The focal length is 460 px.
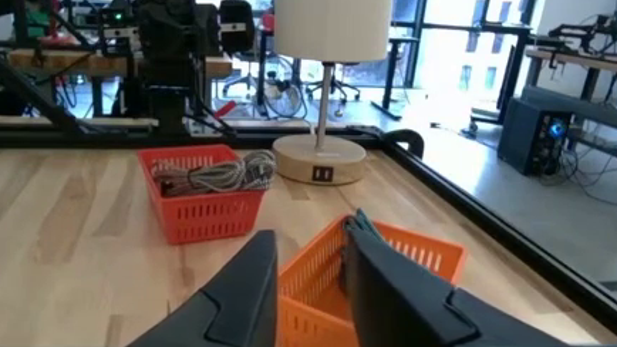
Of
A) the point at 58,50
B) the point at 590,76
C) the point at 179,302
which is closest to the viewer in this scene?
the point at 179,302

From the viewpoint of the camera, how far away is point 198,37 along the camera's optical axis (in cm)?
53.6

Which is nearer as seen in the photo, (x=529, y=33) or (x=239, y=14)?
(x=239, y=14)

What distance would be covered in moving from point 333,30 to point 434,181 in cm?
25.5

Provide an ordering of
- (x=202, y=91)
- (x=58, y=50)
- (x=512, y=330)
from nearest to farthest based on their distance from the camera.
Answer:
(x=512, y=330) → (x=202, y=91) → (x=58, y=50)

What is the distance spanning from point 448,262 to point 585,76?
154.99 inches

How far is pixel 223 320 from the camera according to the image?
0.065 metres

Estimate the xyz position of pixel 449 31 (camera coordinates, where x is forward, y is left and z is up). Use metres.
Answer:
(4.466, -1.324, 1.333)

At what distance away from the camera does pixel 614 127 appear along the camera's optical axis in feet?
10.204

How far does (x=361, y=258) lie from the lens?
0.099 meters

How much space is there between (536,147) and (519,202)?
1.924ft

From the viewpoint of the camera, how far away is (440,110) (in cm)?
437.6

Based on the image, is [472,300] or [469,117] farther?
[469,117]

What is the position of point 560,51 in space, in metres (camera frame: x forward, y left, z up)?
(3.436, -1.802, 0.871)

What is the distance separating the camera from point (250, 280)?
0.078m

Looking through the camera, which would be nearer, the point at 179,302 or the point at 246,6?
the point at 179,302

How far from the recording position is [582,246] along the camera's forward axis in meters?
2.444

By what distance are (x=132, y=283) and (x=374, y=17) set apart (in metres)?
0.414

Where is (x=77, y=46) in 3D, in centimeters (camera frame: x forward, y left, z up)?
(170.2, 87.8, 48.4)

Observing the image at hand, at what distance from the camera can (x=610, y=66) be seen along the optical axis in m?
2.956

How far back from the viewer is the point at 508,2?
169.08 inches

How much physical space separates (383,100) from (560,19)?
162.9cm

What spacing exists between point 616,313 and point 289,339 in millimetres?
285
